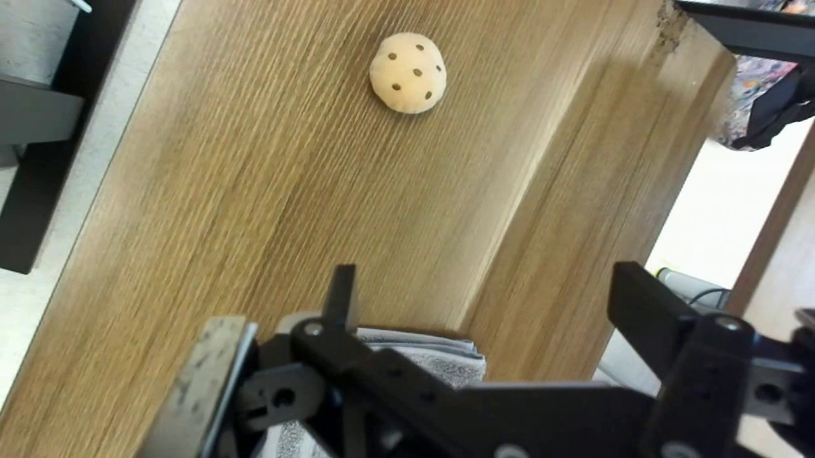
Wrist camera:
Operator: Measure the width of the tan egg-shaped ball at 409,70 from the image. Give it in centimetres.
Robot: 5
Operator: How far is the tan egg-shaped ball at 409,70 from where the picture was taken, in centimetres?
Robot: 30
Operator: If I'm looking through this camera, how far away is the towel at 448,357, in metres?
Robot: 0.40
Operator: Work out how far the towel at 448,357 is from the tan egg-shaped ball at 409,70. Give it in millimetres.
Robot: 234
